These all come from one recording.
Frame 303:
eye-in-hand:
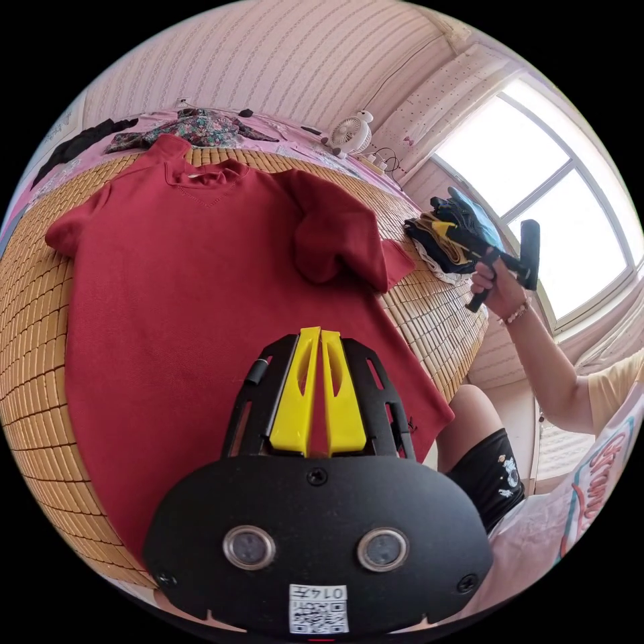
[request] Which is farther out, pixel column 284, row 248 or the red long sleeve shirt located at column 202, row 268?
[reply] Pixel column 284, row 248.
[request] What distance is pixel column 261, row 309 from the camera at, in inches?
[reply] Pixel column 261, row 309 sits about 8.9 in away.
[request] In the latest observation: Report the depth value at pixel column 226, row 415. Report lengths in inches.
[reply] The camera is 6.3 in from pixel column 226, row 415.
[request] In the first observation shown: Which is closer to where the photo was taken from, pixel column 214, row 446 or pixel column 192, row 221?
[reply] It looks like pixel column 214, row 446 is nearer.
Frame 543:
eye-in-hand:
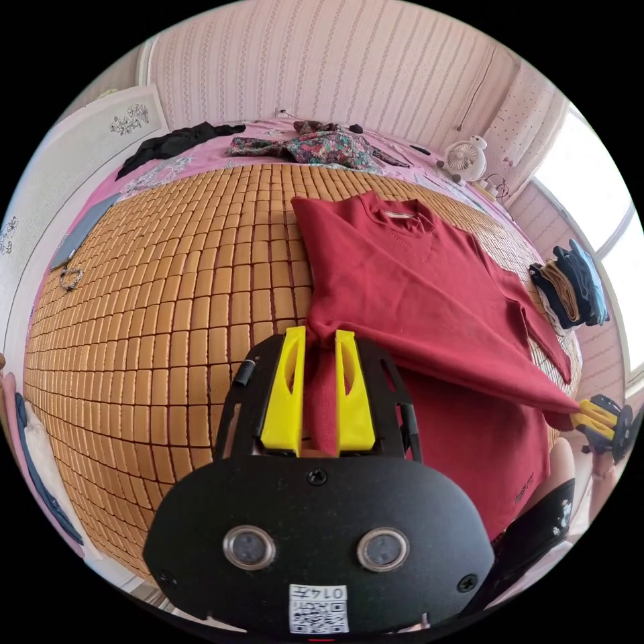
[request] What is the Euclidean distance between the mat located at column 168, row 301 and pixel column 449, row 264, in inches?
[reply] About 18.5 in, straight-line.
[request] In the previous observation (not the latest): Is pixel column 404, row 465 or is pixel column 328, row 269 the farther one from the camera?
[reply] Pixel column 328, row 269 sits farther back.
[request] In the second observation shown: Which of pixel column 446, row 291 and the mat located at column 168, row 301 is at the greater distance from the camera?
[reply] pixel column 446, row 291
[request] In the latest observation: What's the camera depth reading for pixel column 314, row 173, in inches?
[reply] About 15.3 in.
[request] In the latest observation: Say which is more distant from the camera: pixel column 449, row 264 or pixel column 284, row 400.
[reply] The more distant is pixel column 449, row 264.
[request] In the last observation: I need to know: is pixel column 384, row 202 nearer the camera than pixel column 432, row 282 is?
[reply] no
